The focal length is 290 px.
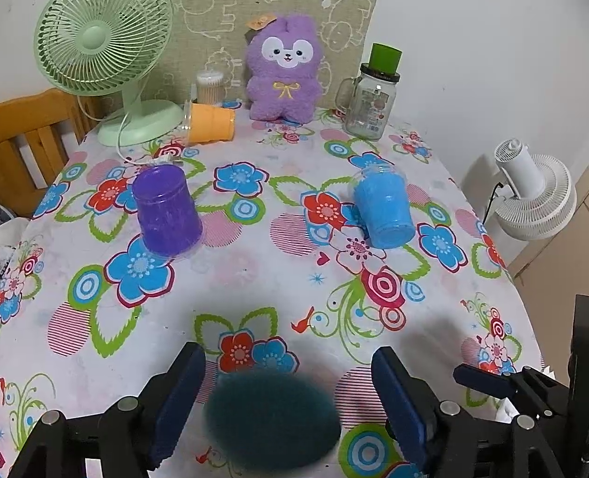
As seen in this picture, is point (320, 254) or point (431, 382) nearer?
point (431, 382)

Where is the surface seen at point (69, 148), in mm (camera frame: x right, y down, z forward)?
(-555, -248, 534)

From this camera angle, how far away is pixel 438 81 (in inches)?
21.86

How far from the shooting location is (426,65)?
1.719 feet

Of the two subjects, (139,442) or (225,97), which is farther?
(225,97)

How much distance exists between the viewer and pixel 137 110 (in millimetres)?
433

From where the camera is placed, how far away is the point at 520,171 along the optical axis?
54.4cm

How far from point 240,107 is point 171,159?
0.771 ft

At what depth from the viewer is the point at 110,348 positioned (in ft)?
0.676

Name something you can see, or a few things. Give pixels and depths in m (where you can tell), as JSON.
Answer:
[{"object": "green fan", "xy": [105, 45]}, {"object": "dark teal cup", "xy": [271, 420], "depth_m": 0.191}, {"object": "flowered tablecloth", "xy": [274, 273], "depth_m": 0.284}, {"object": "purple cup", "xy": [166, 215], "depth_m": 0.243}, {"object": "purple plush", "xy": [283, 70], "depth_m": 0.440}, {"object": "blue cup", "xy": [384, 213], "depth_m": 0.299}]

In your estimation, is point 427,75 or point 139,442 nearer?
point 139,442

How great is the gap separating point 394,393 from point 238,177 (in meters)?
0.345

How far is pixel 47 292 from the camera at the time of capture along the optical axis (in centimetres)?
22.6

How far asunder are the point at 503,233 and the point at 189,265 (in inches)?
46.21

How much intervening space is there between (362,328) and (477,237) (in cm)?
26.6

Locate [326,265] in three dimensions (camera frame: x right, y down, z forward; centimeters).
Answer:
(3.3, 2.8, 30.0)

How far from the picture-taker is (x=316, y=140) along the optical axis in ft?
1.568

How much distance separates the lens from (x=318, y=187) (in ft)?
1.273
